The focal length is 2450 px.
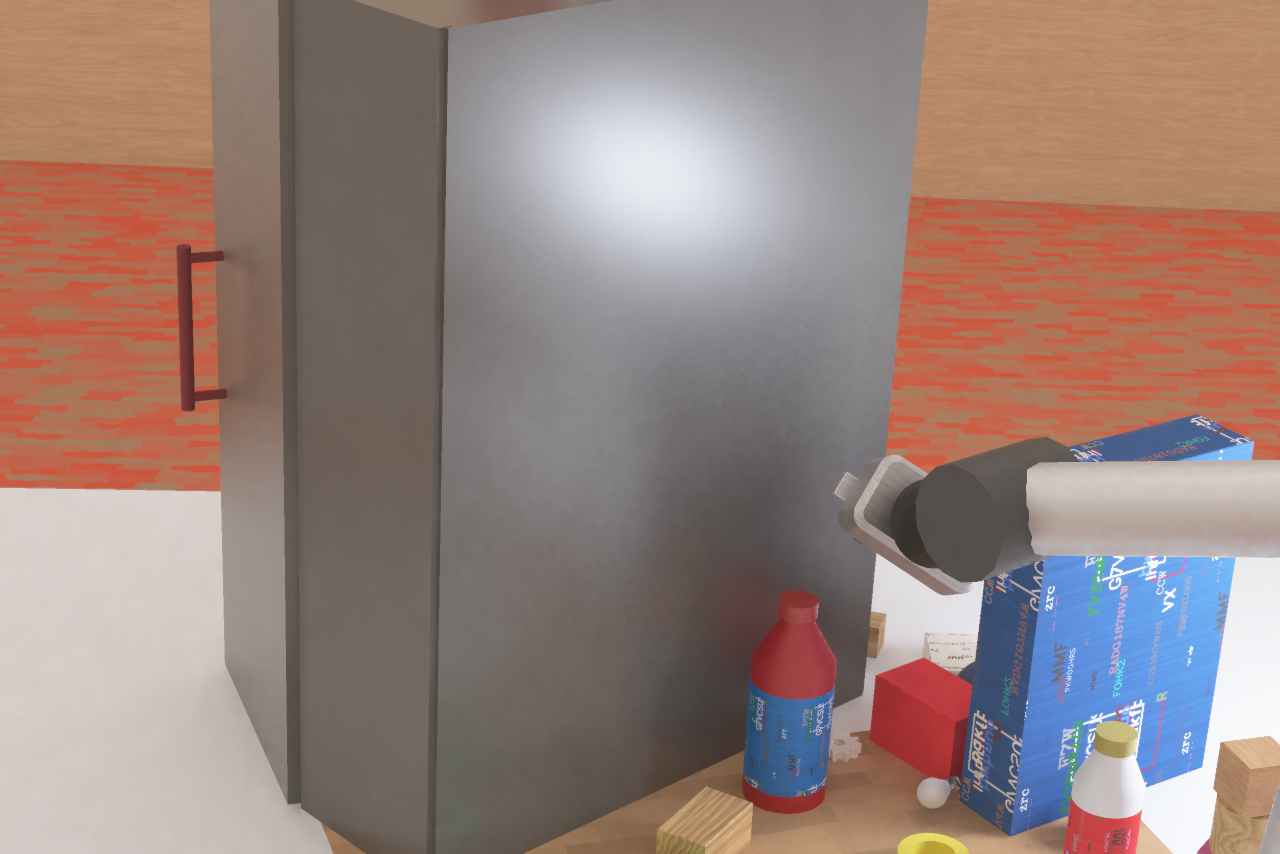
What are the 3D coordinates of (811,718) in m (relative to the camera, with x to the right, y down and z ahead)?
(0.130, 0.221, 1.858)

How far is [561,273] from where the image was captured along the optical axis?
165.2cm

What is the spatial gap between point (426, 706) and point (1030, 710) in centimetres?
45.9

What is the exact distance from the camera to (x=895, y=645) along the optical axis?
2150 mm

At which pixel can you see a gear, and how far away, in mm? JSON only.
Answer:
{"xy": [843, 746], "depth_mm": 1970}

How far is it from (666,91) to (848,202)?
23.1 cm

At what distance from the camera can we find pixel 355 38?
157.8cm

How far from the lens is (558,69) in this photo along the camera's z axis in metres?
1.590

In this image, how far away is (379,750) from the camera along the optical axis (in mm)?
1763

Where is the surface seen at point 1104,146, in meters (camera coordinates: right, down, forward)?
(1.024, -0.619, 5.393)

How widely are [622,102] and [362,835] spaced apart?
57.9 centimetres

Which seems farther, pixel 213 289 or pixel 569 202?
pixel 213 289

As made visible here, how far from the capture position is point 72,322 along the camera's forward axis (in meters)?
4.496

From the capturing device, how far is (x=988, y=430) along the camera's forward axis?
13.872 ft

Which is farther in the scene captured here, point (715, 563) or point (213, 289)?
point (213, 289)

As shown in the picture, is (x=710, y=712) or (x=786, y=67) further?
(x=710, y=712)

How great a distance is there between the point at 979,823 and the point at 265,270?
27.14 inches

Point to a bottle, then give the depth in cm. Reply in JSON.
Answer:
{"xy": [790, 711], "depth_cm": 185.2}

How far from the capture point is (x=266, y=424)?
1.793m
